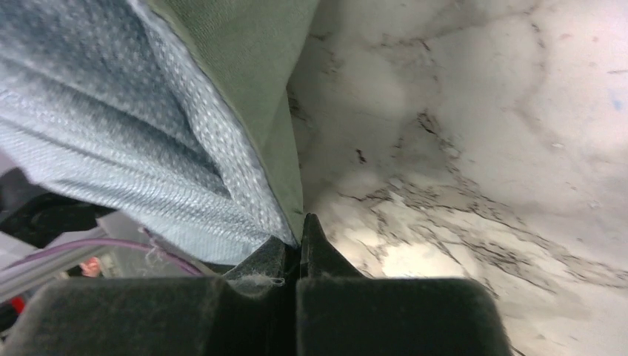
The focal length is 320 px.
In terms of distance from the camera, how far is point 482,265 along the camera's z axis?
17.3 centimetres

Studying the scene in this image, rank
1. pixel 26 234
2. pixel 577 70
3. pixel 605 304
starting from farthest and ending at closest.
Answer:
pixel 26 234
pixel 605 304
pixel 577 70

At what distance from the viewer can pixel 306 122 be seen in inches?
8.31

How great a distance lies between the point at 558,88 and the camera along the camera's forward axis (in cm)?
12.4

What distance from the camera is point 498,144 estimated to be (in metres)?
0.145

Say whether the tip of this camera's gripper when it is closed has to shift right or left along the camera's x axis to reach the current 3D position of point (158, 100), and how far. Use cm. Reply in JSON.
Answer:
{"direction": "left", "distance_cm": 5.5}

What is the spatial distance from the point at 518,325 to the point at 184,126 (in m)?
0.197

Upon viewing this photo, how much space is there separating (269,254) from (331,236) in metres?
0.150

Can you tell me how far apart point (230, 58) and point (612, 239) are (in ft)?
0.560

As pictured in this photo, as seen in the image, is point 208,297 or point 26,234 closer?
point 208,297

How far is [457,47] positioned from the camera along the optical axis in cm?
14.0

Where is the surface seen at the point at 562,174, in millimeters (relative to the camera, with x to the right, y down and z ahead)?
(104, -2, 134)

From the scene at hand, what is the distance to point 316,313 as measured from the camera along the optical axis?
31mm

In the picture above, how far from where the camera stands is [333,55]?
7.07 inches

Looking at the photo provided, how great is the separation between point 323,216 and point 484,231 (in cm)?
10.9

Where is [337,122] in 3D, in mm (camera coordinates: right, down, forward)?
(13, -35, 196)

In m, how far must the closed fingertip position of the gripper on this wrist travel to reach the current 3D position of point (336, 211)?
0.079

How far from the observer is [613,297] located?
0.460ft

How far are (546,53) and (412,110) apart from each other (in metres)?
0.058

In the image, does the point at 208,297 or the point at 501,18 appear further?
the point at 501,18

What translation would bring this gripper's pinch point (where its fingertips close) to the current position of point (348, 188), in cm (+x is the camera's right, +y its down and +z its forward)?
(2.7, -1.3, 6.2)

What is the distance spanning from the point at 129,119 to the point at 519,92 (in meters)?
0.161

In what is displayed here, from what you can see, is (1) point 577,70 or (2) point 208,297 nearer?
(2) point 208,297

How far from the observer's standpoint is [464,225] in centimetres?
17.0

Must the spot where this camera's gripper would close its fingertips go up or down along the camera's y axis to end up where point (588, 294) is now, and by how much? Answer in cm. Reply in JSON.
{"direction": "down", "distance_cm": 3.4}

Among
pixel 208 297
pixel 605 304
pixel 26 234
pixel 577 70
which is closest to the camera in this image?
pixel 208 297

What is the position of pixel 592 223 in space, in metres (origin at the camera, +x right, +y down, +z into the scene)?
(0.117, 0.018, 0.134)
